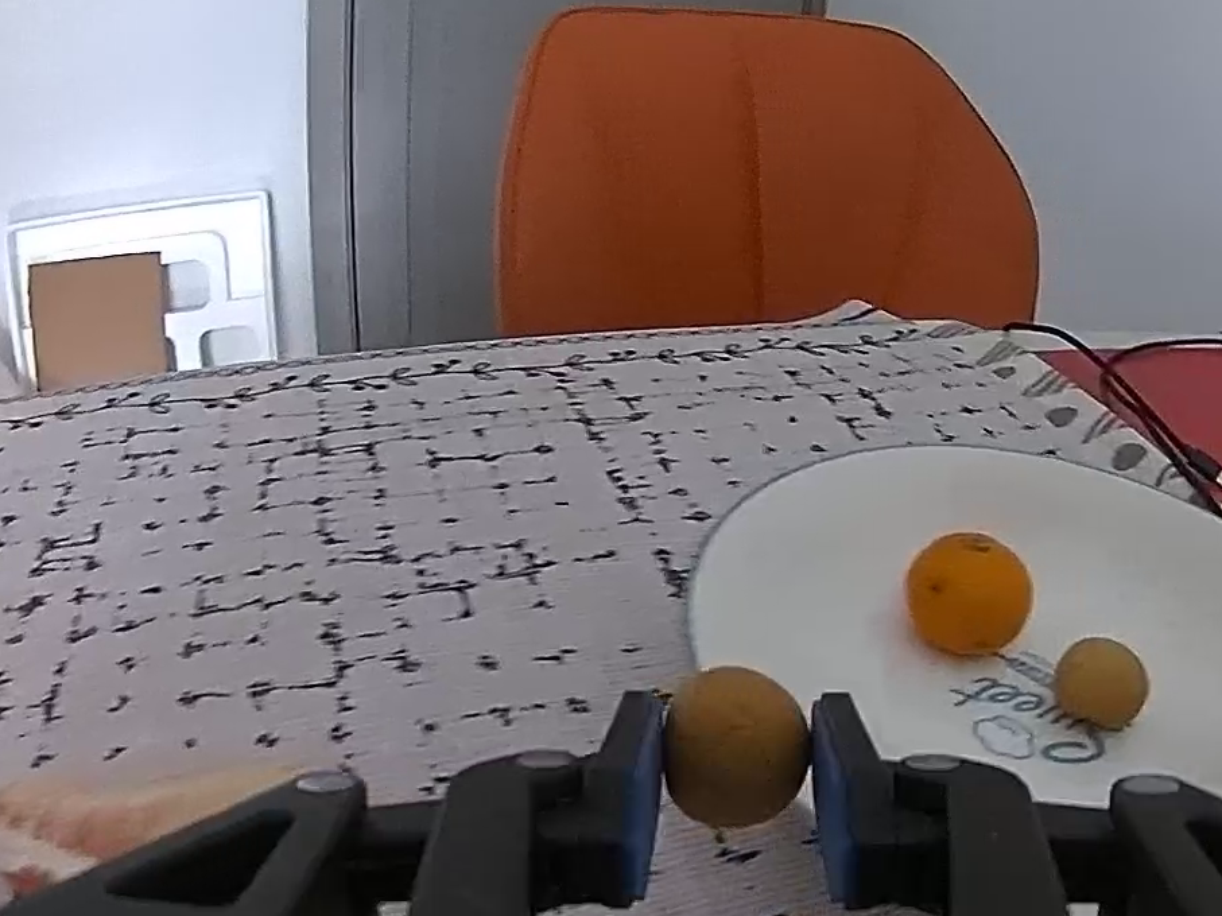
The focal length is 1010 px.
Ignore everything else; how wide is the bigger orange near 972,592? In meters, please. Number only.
0.038

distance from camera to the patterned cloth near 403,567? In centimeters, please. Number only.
31.0

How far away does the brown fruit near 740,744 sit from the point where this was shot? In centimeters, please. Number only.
13.6

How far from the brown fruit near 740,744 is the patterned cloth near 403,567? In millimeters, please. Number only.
205

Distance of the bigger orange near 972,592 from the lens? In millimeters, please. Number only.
283

